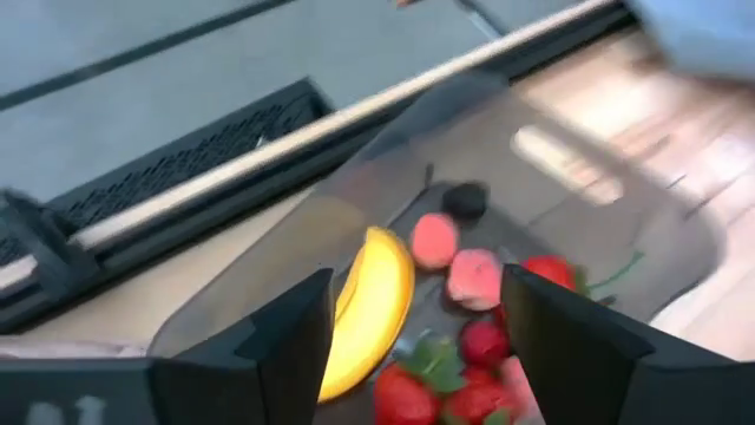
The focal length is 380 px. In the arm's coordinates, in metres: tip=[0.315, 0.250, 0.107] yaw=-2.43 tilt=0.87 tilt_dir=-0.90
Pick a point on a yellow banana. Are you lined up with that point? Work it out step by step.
Yellow banana: pixel (372, 308)
Spot straight below the gripper: (394, 344)
Gap right in the image ≈ -0.011 m
Gap up in the image ≈ 0.015 m
Image right, in the arm's axes = (cos(yaw), sin(yaw)) = (cos(-2.43), sin(-2.43)) = (-0.757, -0.653)
Image up, in the arm's axes = (-sin(yaw), cos(yaw)) = (0.653, -0.757)
Move = gap right · image right + gap up · image up = -0.011 · (-0.757, -0.653) + 0.015 · (0.653, -0.757) = (0.018, -0.004) m
Goal = tip + move = (0.315, 0.250) + (0.018, -0.004) = (0.333, 0.246) m
Distance to move = √(0.018² + (-0.004)²) = 0.018 m
Lined up (within 0.02 m)? 0.018 < 0.02, so yes
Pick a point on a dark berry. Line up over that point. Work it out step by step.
Dark berry: pixel (465, 202)
Spot straight below the gripper: (394, 344)
Gap right in the image ≈ 0.045 m
Gap up in the image ≈ 0.086 m
Image right, in the arm's axes = (cos(yaw), sin(yaw)) = (cos(-2.43), sin(-2.43)) = (-0.757, -0.653)
Image up, in the arm's axes = (-sin(yaw), cos(yaw)) = (0.653, -0.757)
Move = gap right · image right + gap up · image up = 0.045 · (-0.757, -0.653) + 0.086 · (0.653, -0.757) = (0.022, -0.094) m
Goal = tip + move = (0.315, 0.250) + (0.022, -0.094) = (0.337, 0.156) m
Distance to move = √(0.022² + (-0.094)²) = 0.097 m
Already lined up (within 0.02 m)? 0.097 ≥ 0.02, so no
